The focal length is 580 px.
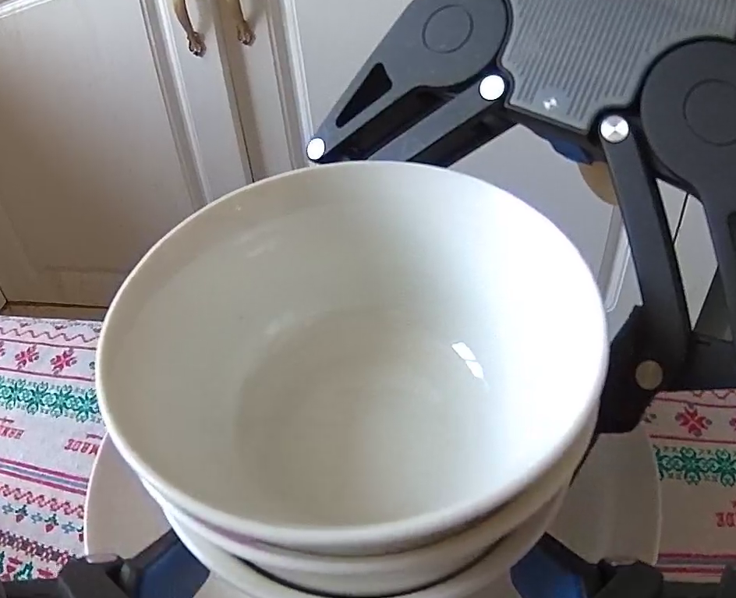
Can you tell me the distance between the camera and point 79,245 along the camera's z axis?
94.3 cm

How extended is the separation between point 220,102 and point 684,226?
636mm

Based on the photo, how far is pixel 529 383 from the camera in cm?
13.6

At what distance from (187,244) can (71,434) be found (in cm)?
15.9

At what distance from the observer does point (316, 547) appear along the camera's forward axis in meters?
0.081

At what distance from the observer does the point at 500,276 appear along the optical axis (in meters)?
0.145

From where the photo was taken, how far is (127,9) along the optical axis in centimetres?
63.7

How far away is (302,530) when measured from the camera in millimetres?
81

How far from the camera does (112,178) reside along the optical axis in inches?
32.59

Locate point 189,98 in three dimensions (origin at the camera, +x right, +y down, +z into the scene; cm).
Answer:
(-23.3, -27.3, 71.8)

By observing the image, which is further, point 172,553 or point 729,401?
point 729,401

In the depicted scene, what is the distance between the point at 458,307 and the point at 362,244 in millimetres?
31

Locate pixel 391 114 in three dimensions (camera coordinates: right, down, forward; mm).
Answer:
(8, -61, 185)

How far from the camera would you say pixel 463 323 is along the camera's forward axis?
0.155 metres

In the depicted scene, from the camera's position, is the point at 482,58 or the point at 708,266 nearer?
the point at 482,58

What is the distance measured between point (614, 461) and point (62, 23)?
32.27 inches

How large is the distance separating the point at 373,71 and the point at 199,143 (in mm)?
636

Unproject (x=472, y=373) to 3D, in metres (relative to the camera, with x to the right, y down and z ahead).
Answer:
(0.028, 0.020, 0.152)

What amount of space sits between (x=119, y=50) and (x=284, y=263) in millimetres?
690

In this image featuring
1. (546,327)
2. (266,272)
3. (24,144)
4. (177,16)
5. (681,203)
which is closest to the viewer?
(546,327)

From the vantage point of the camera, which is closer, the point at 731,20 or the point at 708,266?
the point at 731,20

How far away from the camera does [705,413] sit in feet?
0.745

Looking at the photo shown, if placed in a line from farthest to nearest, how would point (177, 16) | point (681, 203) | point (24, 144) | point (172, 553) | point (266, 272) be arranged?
point (24, 144)
point (681, 203)
point (177, 16)
point (266, 272)
point (172, 553)
